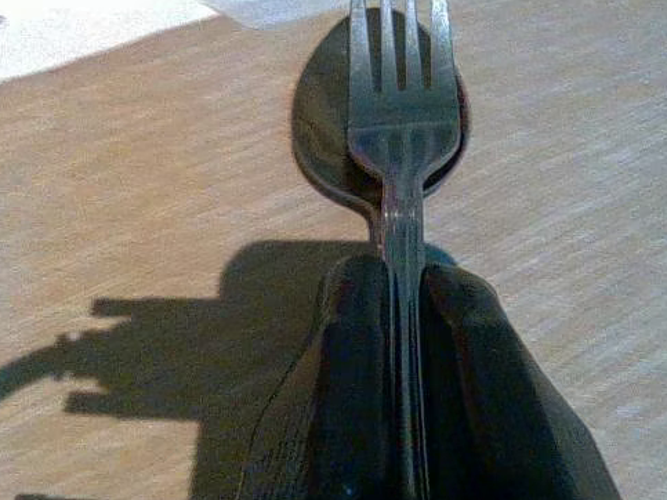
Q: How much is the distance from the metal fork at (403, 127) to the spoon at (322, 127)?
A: 2.2 cm
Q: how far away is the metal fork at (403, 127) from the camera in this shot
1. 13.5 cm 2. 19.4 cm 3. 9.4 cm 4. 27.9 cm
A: 1
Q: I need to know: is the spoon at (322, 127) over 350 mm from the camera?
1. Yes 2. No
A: 2
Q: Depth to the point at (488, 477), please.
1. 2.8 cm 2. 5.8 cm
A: 2
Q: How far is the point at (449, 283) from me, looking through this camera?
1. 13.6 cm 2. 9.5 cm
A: 2
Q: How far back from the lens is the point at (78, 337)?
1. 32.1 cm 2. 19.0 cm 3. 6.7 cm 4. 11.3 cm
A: 4
